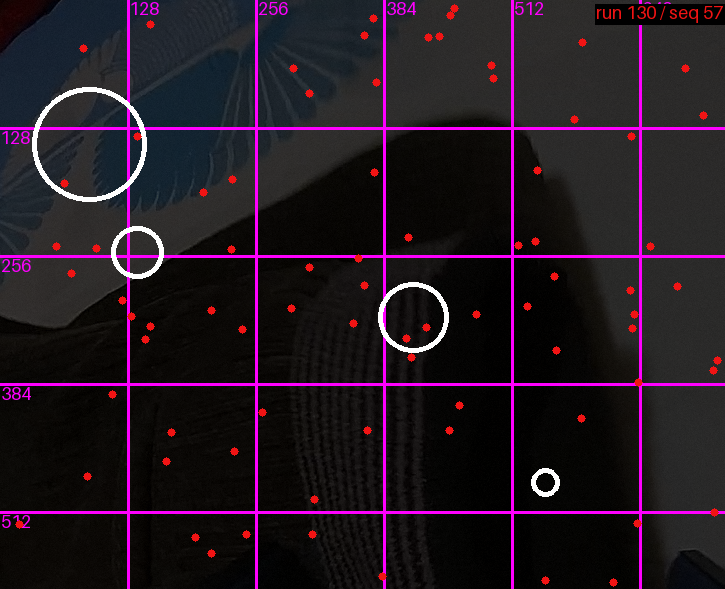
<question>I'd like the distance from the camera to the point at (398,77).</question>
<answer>About 344 millimeters.</answer>
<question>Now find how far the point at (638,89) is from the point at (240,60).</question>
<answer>About 277 millimeters.</answer>
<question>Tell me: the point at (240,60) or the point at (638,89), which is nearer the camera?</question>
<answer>The point at (638,89).</answer>
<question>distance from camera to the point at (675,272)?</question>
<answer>About 215 millimeters.</answer>
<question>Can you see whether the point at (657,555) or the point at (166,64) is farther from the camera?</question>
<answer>The point at (166,64).</answer>
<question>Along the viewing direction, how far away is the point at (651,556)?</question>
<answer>About 171 millimeters.</answer>
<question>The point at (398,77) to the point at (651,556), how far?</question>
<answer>About 263 millimeters.</answer>
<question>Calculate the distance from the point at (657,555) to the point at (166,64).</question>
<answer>About 487 millimeters.</answer>
